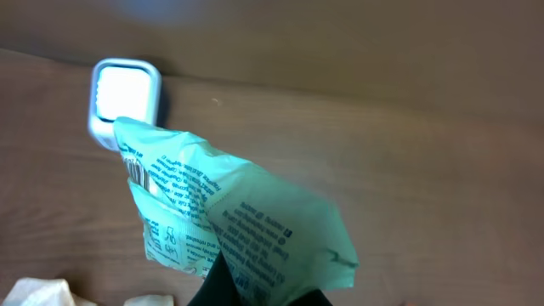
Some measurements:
**Question:** What depth would a depth sensor at the camera report for the point at (444, 27)?
**Answer:** I'd estimate 299 millimeters.

**Question:** What depth would a depth sensor at the camera report for the point at (491, 291)?
**Answer:** I'd estimate 395 millimeters.

**Question:** What depth would a depth sensor at the camera report for the point at (430, 26)?
**Answer:** I'd estimate 301 millimeters.

